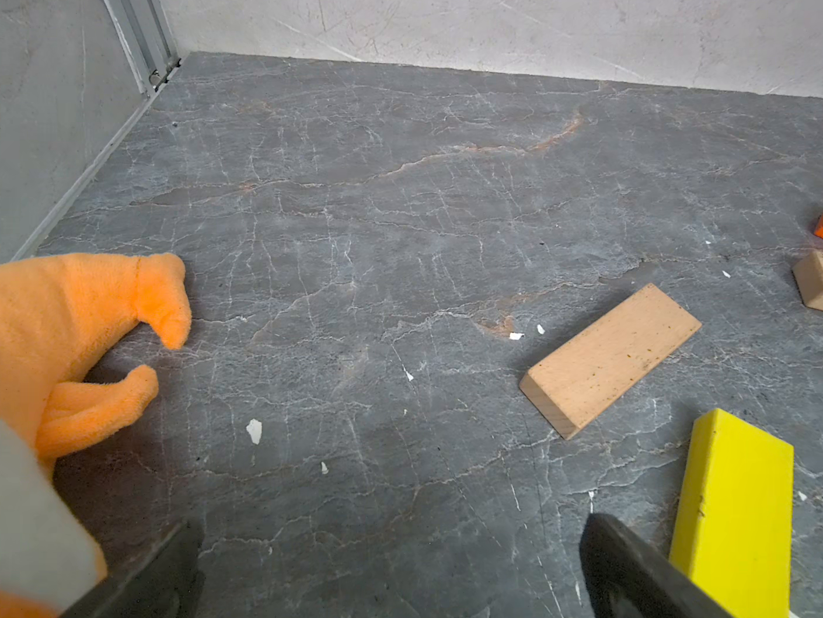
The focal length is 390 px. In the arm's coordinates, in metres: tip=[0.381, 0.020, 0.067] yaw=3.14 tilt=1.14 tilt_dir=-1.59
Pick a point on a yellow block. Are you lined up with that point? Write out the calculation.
Yellow block: pixel (729, 549)
Going straight down, the gripper lands at: (386, 581)
Gap right in the picture ≈ 0.116 m
Gap up in the picture ≈ 0.007 m
Picture right, in the arm's axes = (cos(yaw), sin(yaw)) = (cos(3.14), sin(3.14)) = (-1.000, 0.002)
Picture up, in the arm's axes = (-sin(yaw), cos(yaw)) = (-0.002, -1.000)
Move = gap right · picture right + gap up · picture up = 0.116 · (-1.000, 0.002) + 0.007 · (-0.002, -1.000) = (-0.116, -0.007) m
Goal = tip + move = (0.381, 0.020) + (-0.116, -0.007) = (0.265, 0.013) m
Length of the move = √((-0.116)² + (-0.007)²) = 0.116 m
Lined up (within 0.02 m)? 0.116 ≥ 0.02, so no
